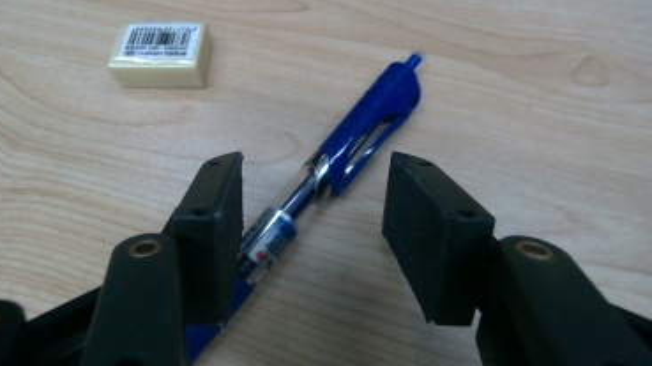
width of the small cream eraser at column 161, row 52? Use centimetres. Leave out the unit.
2.3
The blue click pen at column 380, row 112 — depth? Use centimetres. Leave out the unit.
12.1
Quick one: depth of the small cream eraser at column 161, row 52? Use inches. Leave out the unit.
5.2
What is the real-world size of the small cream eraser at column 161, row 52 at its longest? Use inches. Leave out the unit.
1.3
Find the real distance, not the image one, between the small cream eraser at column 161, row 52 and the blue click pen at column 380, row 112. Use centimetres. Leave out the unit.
7.7
